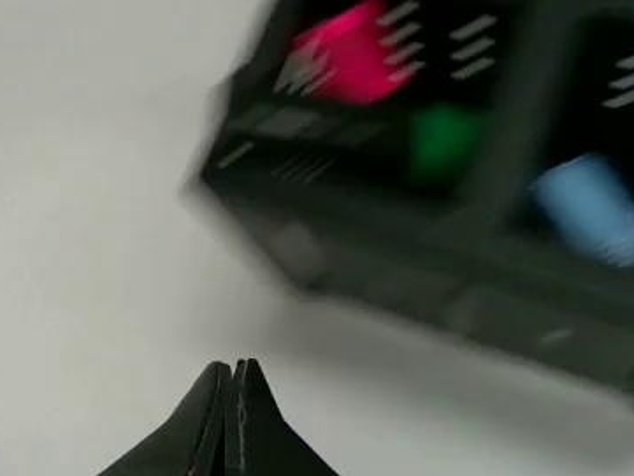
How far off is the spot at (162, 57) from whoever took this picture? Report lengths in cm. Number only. 41.2
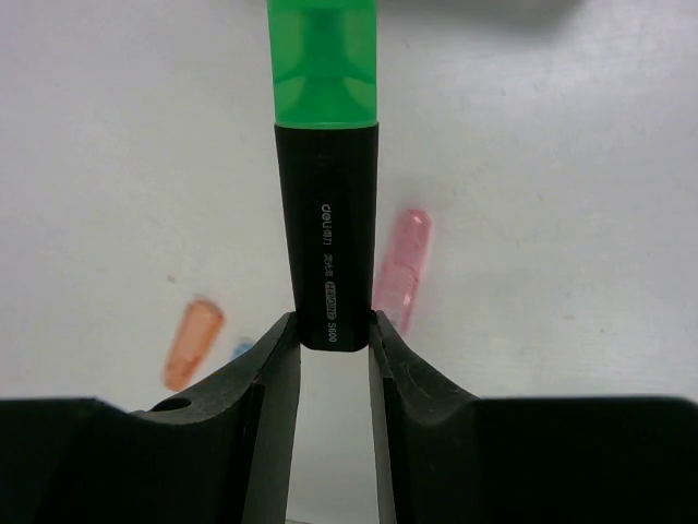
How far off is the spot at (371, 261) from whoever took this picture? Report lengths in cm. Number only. 13.6
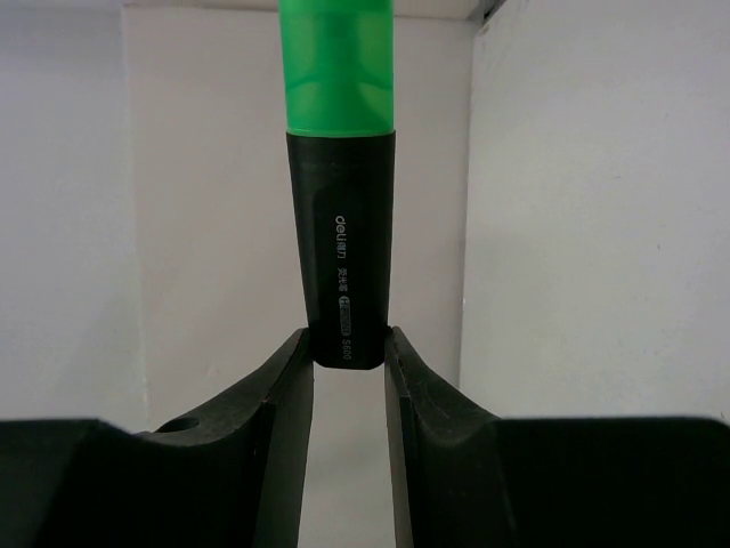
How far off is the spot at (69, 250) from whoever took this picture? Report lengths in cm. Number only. 72.4
